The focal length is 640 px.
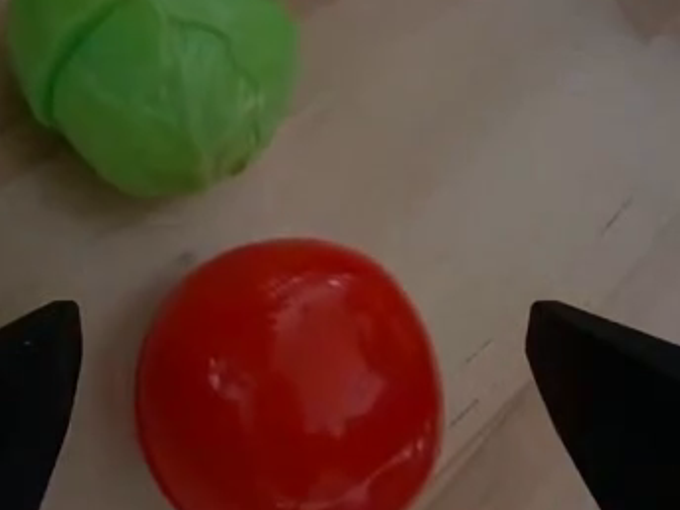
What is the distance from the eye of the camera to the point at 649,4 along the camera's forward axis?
23.0cm

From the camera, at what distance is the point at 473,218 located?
17.6 cm

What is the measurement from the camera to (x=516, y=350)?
0.18 meters

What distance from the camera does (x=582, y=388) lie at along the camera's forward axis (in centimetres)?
9.9

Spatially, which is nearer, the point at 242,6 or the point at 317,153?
the point at 242,6

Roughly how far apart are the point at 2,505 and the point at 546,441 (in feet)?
0.46

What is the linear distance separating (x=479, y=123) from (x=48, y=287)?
0.12m

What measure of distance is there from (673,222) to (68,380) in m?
0.19

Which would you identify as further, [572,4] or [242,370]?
[572,4]

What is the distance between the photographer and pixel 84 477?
11.9 cm

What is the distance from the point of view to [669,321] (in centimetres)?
20.9

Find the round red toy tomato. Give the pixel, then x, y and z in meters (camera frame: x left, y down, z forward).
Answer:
(289,392), at (0.008, 0.021, 0.098)

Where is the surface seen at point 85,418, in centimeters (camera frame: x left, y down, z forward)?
(4.9, 3.2, 12.0)

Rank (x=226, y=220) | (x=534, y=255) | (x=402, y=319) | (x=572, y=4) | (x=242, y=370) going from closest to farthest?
(x=242, y=370)
(x=402, y=319)
(x=226, y=220)
(x=534, y=255)
(x=572, y=4)

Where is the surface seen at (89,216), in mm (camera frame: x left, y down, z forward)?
(51, -8, 125)

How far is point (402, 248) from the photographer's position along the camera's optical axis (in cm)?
16.3

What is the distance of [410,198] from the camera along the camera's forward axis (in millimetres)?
167

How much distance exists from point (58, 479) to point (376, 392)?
0.06 m
